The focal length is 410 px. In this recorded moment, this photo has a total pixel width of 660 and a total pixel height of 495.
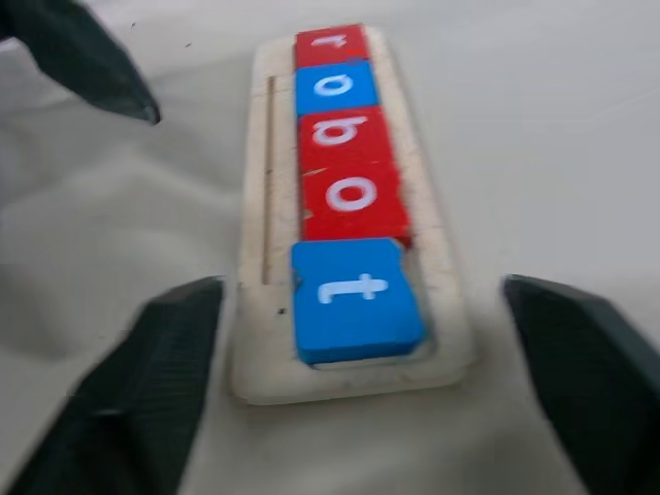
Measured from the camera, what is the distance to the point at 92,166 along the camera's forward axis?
0.523ft

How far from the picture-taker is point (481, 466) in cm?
8.4

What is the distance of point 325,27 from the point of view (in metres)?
0.200

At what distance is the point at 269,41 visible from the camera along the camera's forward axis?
0.199 m

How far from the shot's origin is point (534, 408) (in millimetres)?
88

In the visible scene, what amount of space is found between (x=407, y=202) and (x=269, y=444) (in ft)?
0.249

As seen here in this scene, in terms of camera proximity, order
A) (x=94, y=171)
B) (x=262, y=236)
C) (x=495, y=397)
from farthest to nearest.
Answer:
(x=94, y=171)
(x=262, y=236)
(x=495, y=397)

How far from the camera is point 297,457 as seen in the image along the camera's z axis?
0.294 ft

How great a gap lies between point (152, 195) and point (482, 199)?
0.369ft

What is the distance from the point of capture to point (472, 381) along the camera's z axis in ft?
0.308

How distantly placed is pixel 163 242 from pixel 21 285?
47mm

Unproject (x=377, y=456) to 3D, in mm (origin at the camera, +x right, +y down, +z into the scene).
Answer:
(12, 45, 88)

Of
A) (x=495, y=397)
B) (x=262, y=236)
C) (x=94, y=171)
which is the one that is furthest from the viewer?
(x=94, y=171)

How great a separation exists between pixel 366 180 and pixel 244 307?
0.168ft

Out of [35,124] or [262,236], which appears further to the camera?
[35,124]

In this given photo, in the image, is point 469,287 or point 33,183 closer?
point 469,287

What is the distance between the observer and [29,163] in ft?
0.542

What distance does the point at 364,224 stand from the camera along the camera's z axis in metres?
0.112

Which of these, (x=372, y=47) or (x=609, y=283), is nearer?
(x=609, y=283)

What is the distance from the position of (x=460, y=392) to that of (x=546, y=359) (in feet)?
0.070

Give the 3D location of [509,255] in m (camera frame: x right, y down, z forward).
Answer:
(0.051, 0.002, 0.112)

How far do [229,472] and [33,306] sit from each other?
0.272 ft

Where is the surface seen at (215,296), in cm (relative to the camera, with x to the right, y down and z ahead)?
(-2.5, 1.1, 9.2)
